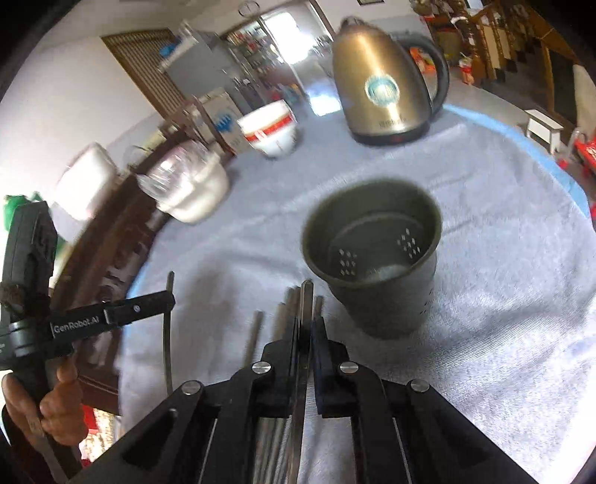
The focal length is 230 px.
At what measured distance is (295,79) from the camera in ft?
10.37

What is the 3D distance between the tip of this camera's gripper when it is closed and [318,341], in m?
0.03

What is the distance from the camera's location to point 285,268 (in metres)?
0.26

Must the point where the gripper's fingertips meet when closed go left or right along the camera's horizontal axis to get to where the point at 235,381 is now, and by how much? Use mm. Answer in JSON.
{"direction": "left", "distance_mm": 25}

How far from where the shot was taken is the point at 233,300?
272mm

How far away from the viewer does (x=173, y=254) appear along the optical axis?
1.419 feet

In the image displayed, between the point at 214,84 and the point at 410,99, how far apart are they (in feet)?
9.11

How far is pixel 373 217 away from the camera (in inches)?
5.81

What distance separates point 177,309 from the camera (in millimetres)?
319

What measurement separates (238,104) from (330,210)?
105.70 inches

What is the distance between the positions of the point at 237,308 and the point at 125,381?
0.28 m

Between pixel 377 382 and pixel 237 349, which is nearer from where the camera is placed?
pixel 377 382

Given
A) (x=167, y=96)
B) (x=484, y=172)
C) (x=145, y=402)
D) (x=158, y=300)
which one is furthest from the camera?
(x=167, y=96)

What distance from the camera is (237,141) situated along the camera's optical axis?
6.100 ft

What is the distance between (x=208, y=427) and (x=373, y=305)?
9.8 cm

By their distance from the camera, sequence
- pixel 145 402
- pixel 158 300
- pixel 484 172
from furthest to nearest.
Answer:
pixel 145 402 → pixel 484 172 → pixel 158 300

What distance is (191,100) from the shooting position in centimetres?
112.9

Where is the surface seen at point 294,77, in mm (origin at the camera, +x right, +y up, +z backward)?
(-121, 3327, -3126)

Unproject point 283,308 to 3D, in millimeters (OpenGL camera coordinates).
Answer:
(-18, -47, -231)

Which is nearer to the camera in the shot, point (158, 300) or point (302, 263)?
point (158, 300)

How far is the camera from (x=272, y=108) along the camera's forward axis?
1.292 feet

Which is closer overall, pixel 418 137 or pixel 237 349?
pixel 237 349

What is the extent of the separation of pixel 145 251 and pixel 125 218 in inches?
4.37

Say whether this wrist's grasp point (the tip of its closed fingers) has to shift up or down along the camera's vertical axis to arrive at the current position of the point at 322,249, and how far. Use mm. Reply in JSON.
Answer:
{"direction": "up", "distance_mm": 45}

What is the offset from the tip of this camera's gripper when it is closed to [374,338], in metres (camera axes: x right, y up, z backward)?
(0.059, -0.025, -0.044)

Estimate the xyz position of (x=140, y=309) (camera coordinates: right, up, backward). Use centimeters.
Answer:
(-12.7, -3.7, -14.7)

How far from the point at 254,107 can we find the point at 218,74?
27.22 inches
